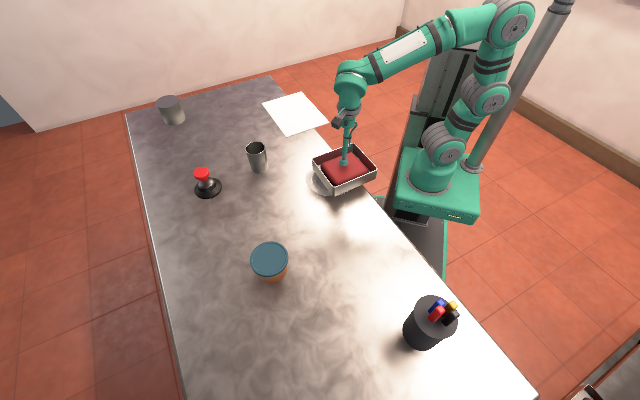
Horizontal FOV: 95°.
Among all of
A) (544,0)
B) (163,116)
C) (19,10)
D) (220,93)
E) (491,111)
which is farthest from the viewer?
(544,0)

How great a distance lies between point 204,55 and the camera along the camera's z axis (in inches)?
110.70

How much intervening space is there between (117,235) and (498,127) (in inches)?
86.87

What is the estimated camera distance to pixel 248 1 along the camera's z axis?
8.778ft

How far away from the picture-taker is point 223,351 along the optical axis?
2.369ft

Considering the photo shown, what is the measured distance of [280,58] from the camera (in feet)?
10.510

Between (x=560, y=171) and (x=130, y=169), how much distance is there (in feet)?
11.009

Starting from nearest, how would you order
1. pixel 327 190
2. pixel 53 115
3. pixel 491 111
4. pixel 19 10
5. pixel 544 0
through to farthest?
1. pixel 491 111
2. pixel 327 190
3. pixel 19 10
4. pixel 544 0
5. pixel 53 115

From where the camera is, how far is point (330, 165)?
1.034 meters

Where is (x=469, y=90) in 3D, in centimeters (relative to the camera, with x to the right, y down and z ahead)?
(43.5, -31.9, 85.1)

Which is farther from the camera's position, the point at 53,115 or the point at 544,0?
the point at 53,115

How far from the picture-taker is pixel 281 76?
3.164m

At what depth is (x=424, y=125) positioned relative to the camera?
116.6 centimetres

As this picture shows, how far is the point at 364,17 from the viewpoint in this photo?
3.350 m

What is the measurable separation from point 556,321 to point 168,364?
2.039 meters

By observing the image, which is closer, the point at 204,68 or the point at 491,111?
the point at 491,111

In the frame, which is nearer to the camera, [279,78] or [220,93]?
[220,93]

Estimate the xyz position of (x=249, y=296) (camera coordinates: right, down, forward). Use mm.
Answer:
(-195, 266, 807)

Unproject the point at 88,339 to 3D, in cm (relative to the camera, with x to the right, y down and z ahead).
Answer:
(-121.2, 73.0, 153.0)

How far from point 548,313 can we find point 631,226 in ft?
3.281

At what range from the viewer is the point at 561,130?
8.085 ft

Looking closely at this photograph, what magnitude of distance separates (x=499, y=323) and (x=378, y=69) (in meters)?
1.534

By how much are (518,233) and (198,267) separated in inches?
77.56
